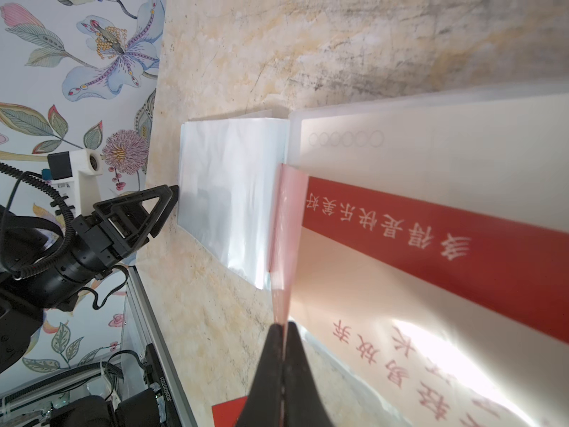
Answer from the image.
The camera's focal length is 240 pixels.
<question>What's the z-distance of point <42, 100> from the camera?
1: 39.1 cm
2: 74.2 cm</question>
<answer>1</answer>
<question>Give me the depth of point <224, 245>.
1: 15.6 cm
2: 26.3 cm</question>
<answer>2</answer>
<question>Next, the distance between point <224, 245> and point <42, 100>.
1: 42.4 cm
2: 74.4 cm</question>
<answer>1</answer>
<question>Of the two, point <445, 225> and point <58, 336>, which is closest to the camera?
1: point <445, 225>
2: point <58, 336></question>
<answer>1</answer>
